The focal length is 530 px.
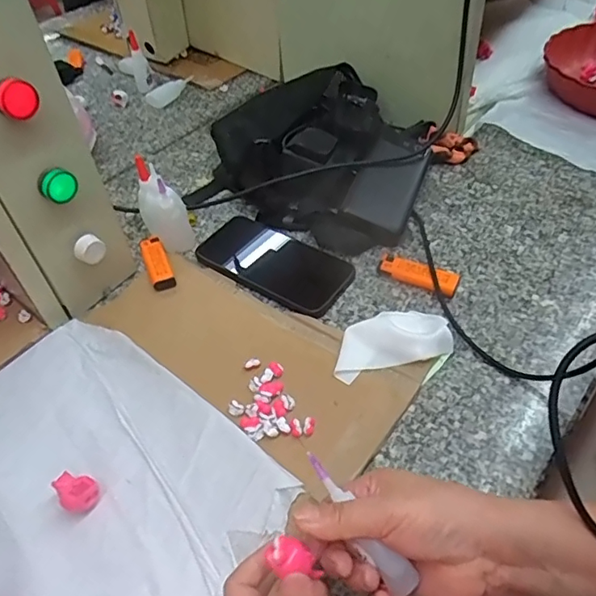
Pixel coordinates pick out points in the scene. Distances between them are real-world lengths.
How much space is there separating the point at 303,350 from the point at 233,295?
3.94 inches

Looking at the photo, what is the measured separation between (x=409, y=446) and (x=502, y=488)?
0.072 metres

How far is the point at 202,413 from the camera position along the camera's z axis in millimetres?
423

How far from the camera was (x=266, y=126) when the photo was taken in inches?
28.77

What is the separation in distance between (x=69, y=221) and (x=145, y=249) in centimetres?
10.3

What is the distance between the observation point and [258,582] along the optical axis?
0.303 m

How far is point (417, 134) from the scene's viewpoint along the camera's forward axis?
2.284 feet

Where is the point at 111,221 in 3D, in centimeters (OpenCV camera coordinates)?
(-18.2, -7.4, 51.1)

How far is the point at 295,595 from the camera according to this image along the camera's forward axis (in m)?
0.280

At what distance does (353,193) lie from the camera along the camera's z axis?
57.5 cm

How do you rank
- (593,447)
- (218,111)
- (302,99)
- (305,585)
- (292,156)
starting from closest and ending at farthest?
(305,585), (292,156), (302,99), (218,111), (593,447)

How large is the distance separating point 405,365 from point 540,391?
0.115 metres

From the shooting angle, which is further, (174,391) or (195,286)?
(195,286)

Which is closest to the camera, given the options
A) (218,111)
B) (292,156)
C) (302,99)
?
(292,156)

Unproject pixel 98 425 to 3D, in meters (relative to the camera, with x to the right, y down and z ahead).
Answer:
(-0.160, 0.102, 0.425)

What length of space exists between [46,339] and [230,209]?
0.841ft

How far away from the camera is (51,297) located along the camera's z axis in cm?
49.1

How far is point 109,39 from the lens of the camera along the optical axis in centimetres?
101.8

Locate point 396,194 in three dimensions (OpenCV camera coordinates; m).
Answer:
(0.113, -0.119, 0.598)

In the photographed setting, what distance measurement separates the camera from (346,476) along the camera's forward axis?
39.6cm

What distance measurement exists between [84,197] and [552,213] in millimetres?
494

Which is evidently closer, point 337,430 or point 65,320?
point 337,430
